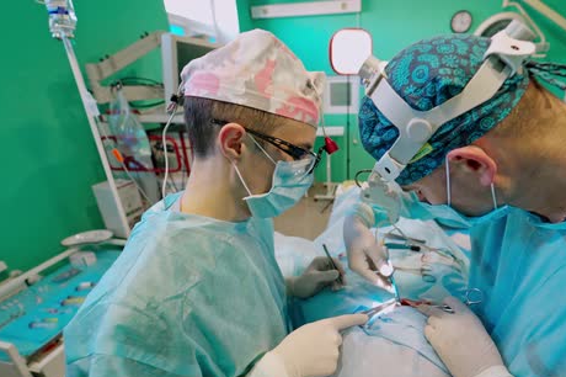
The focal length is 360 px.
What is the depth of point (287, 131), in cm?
45.8
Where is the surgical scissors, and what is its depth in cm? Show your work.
Location: (446, 306)
Endpoints: (401, 304), (482, 297)
Size in pixels = sqrt((482 - 401)^2 + (304 - 297)^2) = 81 px
Real size: about 13.1 cm
Distance = focal length * real size / size in pixels = 360 * 13.1 / 81 = 58.2 cm
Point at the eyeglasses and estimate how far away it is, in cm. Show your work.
Location: (283, 145)
Endpoints: (212, 120), (319, 160)
Size in pixels = sqrt((319 - 212)^2 + (160 - 120)^2) = 114 px
Real size: about 15.1 cm
Distance = focal length * real size / size in pixels = 360 * 15.1 / 114 = 47.7 cm
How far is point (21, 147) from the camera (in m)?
0.82
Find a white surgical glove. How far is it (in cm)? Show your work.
Location: (364, 250)
Endpoints: (350, 214), (389, 290)
Size in pixels = sqrt((389 - 350)^2 + (290 - 214)^2) = 85 px
Real size: about 16.4 cm
Distance = focal length * real size / size in pixels = 360 * 16.4 / 85 = 69.5 cm
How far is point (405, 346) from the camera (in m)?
0.49
